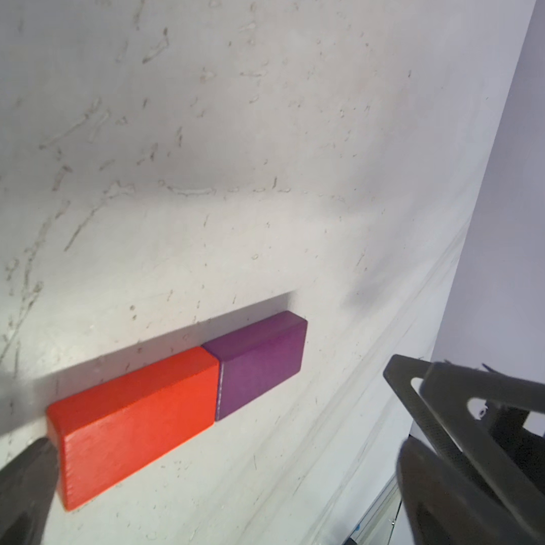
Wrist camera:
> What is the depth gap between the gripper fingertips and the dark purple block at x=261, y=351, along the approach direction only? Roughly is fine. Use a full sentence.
For the fingertips to be even with the dark purple block at x=261, y=351, the arm must advance 2 inches.
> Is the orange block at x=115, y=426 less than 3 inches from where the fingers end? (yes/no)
yes
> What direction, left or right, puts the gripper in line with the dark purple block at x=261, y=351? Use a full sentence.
Relative to the gripper, the dark purple block at x=261, y=351 is on the right.
